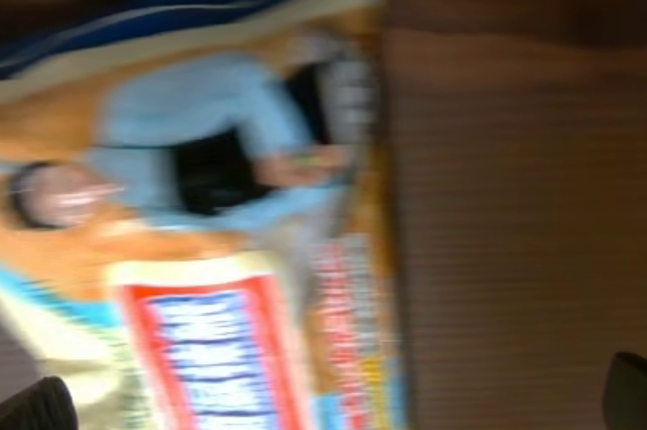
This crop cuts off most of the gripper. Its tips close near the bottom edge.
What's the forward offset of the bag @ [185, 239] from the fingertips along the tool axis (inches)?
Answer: 1.8
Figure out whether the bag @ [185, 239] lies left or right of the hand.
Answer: left
